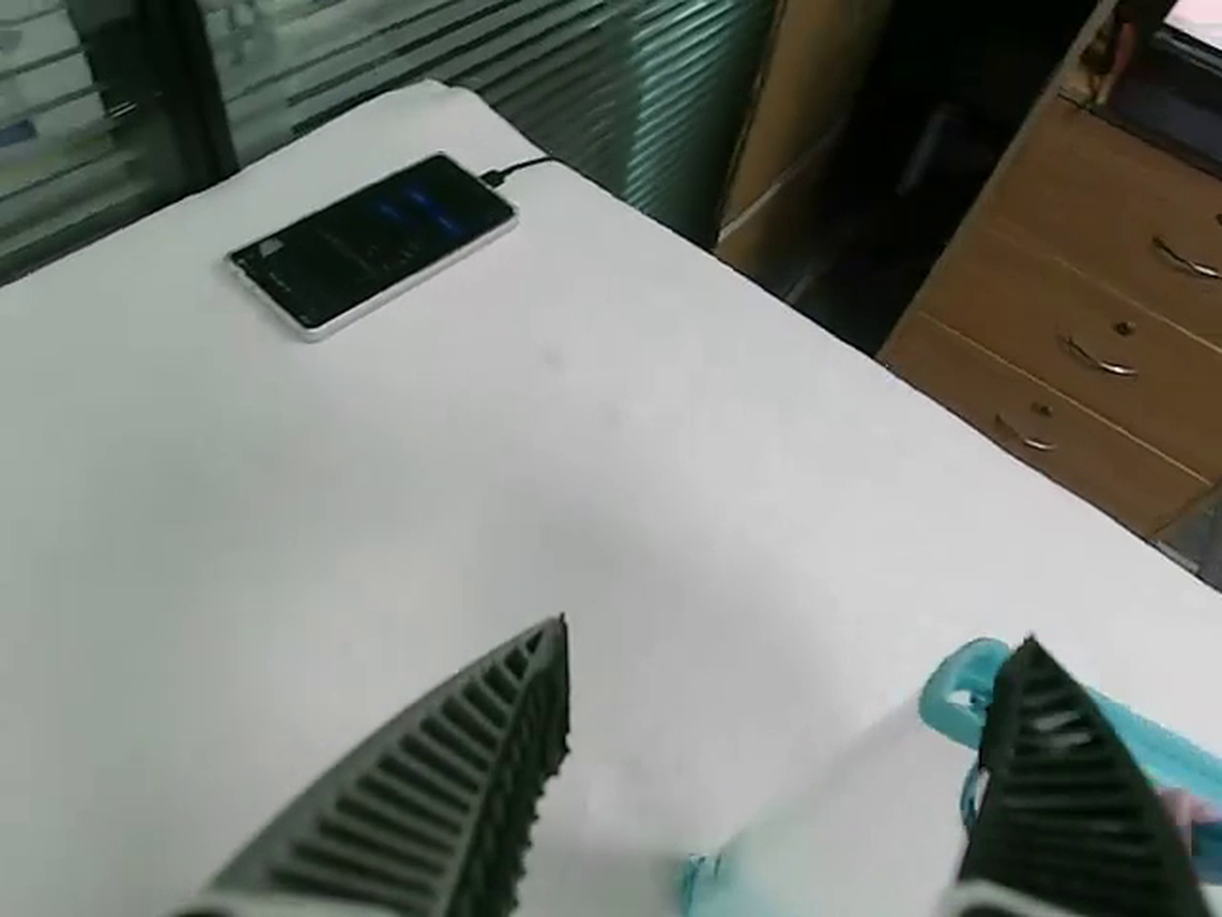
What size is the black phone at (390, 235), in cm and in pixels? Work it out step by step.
True span: about 13.4 cm
Edge pixels: (267, 296), (488, 187)
Span in pixels = sqrt((488 - 267)^2 + (296 - 187)^2) = 246 px
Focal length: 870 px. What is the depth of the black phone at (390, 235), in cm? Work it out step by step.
Depth = focal length * true span / span in pixels = 870 * 13.4 / 246 = 47.4 cm
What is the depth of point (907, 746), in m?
0.395
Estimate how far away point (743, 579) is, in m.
0.416
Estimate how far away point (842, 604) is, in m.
0.420
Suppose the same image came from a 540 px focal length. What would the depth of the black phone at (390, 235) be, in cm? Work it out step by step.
Depth = focal length * true span / span in pixels = 540 * 13.4 / 246 = 29.4 cm
